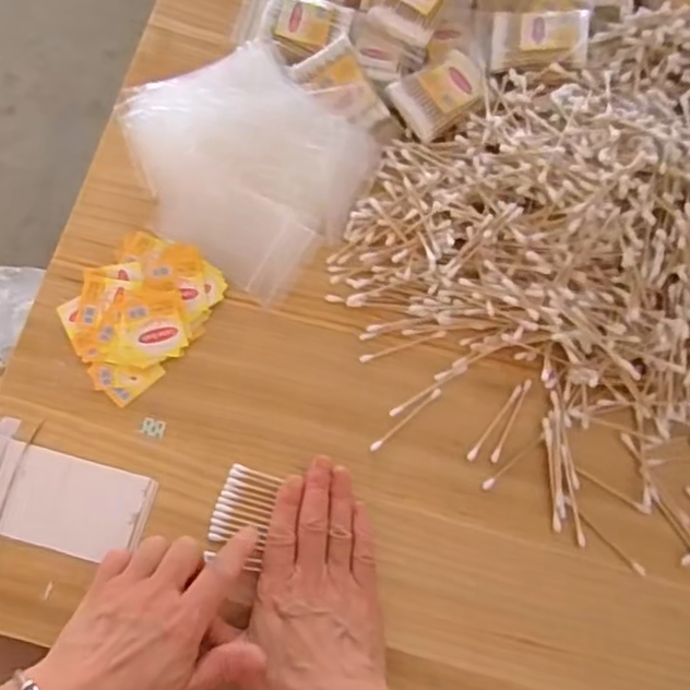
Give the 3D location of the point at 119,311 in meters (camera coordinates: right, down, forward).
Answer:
(-0.162, -0.024, 0.476)

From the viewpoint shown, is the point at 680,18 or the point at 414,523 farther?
the point at 680,18

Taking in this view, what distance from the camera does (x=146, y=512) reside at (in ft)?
1.435

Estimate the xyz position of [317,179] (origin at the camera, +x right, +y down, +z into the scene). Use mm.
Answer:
(-24, -122, 529)

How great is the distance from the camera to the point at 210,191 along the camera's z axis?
510 millimetres

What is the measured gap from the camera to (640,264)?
1.750 feet

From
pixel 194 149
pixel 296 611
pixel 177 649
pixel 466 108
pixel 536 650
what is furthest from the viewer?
pixel 466 108

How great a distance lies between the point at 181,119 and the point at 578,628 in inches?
17.44

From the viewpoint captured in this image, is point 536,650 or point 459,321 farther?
point 459,321

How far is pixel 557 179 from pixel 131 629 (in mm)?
417

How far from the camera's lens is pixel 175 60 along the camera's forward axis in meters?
0.583

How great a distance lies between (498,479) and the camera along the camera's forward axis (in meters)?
0.498

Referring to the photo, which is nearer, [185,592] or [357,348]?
[185,592]

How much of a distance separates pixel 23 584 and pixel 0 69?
0.982 meters

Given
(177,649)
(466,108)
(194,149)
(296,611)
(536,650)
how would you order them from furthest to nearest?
(466,108), (194,149), (536,650), (296,611), (177,649)

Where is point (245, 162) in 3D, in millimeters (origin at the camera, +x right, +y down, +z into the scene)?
(-76, -134, 513)

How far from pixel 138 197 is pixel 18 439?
20.3cm

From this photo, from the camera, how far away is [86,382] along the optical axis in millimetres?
460

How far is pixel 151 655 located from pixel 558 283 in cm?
37.0

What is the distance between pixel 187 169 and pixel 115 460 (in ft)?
0.720

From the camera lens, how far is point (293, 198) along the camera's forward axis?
52.5cm

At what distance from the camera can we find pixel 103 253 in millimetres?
498

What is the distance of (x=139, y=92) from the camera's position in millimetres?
538
